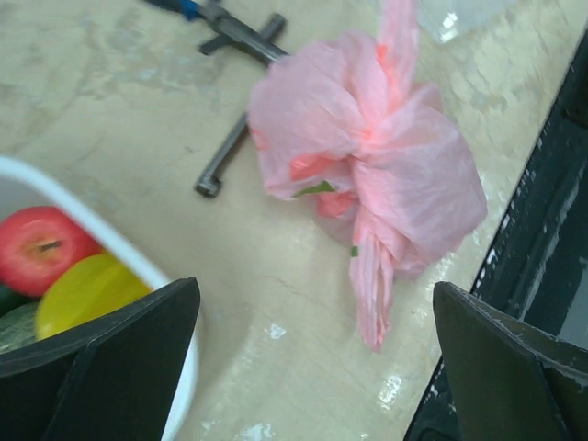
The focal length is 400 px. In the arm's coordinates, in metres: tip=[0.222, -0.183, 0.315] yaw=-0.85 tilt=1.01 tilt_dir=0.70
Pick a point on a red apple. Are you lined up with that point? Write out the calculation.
Red apple: pixel (38, 243)
Where the gripper would land if lowered vertically: (315, 290)
Gap right in the picture: about -0.223 m
Gap up in the picture: about 0.037 m
Picture right, in the arm's axes = (cos(yaw), sin(yaw)) = (cos(-0.85), sin(-0.85)) = (0.660, -0.751)
Picture up, in the arm's axes = (-sin(yaw), cos(yaw)) = (0.751, 0.660)
Move = gap right * picture right + gap up * picture up = -0.223 * (0.660, -0.751) + 0.037 * (0.751, 0.660) = (-0.119, 0.192) m
Goal = tip + move = (0.222, -0.183) + (-0.119, 0.192) = (0.103, 0.009) m
Distance to move = sqrt((-0.119)^2 + 0.192^2) = 0.226 m
Lined up (within 0.02 m)? 0.226 >= 0.02, so no
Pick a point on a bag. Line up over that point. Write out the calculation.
Bag: pixel (362, 147)
Where the gripper would land if lowered vertically: (315, 290)
Gap right in the picture: about 0.039 m
Gap up in the picture: about 0.124 m
Picture right, in the arm's axes = (cos(yaw), sin(yaw)) = (cos(-0.85), sin(-0.85)) = (0.660, -0.751)
Picture up, in the arm's axes = (-sin(yaw), cos(yaw)) = (0.751, 0.660)
Move = gap right * picture right + gap up * picture up = 0.039 * (0.660, -0.751) + 0.124 * (0.751, 0.660) = (0.119, 0.053) m
Goal = tip + move = (0.222, -0.183) + (0.119, 0.053) = (0.341, -0.130) m
Distance to move = sqrt(0.119^2 + 0.053^2) = 0.130 m
Lined up before moving (within 0.02 m)? 0.130 >= 0.02, so no
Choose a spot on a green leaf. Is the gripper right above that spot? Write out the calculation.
Green leaf: pixel (324, 187)
Where the gripper would land if lowered vertically: (315, 290)
Gap right in the picture: about 0.008 m
Gap up in the picture: about 0.097 m
Picture right, in the arm's axes = (cos(yaw), sin(yaw)) = (cos(-0.85), sin(-0.85)) = (0.660, -0.751)
Picture up, in the arm's axes = (-sin(yaw), cos(yaw)) = (0.751, 0.660)
Move = gap right * picture right + gap up * picture up = 0.008 * (0.660, -0.751) + 0.097 * (0.751, 0.660) = (0.078, 0.058) m
Goal = tip + move = (0.222, -0.183) + (0.078, 0.058) = (0.300, -0.125) m
Distance to move = sqrt(0.078^2 + 0.058^2) = 0.097 m
Lined up (within 0.02 m)? 0.097 >= 0.02, so no
